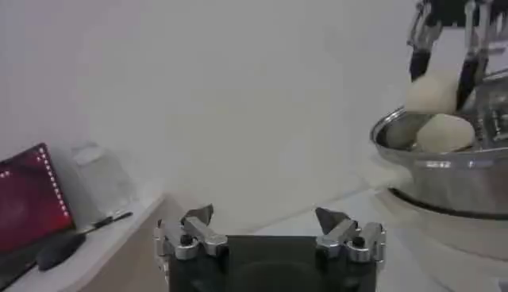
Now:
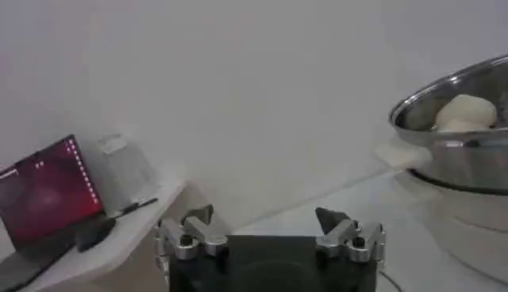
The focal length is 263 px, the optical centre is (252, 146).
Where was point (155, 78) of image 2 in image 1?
[135, 87]
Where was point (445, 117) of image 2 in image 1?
[424, 136]
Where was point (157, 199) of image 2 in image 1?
[132, 213]
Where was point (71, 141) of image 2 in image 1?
[41, 150]
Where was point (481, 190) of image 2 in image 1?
[460, 212]
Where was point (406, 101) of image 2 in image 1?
[386, 119]
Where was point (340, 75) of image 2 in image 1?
[323, 91]
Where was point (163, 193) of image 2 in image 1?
[139, 206]
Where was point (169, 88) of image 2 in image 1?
[149, 98]
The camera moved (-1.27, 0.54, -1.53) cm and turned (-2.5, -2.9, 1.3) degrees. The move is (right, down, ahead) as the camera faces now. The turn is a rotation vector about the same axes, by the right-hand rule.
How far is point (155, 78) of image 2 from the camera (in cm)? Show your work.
Match in image 1: (135, 87)
Lens distortion: small
Without the rotation = (135, 87) rotated by (2.5, 2.9, -1.3) degrees = (148, 79)
Shift in x = 148 - 155 = -7 px, too small to triangulate
Estimated depth ≈ 68.9 cm
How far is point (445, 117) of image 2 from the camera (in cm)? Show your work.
Match in image 1: (424, 136)
Lens distortion: small
Without the rotation = (424, 136) rotated by (2.5, 2.9, -1.3) degrees = (444, 120)
Shift in y = 120 - 117 = 3 px, too small to triangulate
Estimated depth ≈ 41.6 cm
